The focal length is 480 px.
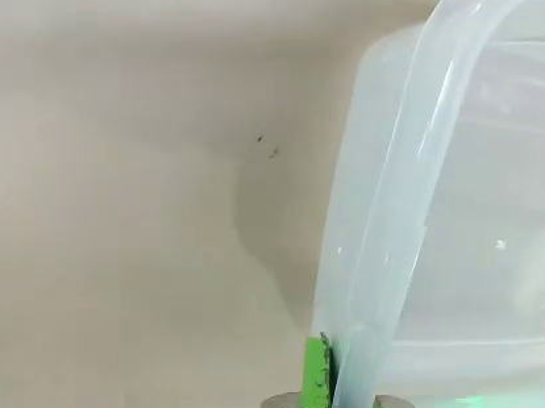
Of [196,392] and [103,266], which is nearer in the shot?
[103,266]

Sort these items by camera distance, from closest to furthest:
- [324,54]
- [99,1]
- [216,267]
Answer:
1. [99,1]
2. [324,54]
3. [216,267]

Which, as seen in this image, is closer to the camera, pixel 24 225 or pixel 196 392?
pixel 24 225

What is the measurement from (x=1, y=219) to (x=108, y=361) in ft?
0.29

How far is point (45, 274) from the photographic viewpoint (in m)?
0.20

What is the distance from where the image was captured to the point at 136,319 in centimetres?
21.4

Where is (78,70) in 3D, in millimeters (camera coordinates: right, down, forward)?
(-76, -53, 172)

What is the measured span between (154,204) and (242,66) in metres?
0.07

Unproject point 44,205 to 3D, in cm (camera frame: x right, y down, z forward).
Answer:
(-9.7, -0.1, 18.7)

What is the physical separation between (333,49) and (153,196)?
9.5 centimetres

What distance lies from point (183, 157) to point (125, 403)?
135 mm

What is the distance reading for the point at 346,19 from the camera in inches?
7.19

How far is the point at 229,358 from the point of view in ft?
0.76

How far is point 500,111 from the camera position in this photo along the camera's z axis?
7.79 inches

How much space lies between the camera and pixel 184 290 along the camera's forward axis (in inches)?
8.38

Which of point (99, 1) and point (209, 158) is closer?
point (99, 1)

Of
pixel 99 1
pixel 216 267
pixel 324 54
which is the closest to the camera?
pixel 99 1

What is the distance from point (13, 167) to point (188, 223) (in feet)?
0.26

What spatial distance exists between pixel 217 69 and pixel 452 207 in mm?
121

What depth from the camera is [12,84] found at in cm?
16.8

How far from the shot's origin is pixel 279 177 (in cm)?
20.2

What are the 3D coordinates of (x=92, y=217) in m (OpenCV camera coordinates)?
(-0.076, 0.005, 0.193)

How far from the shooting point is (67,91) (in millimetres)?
174
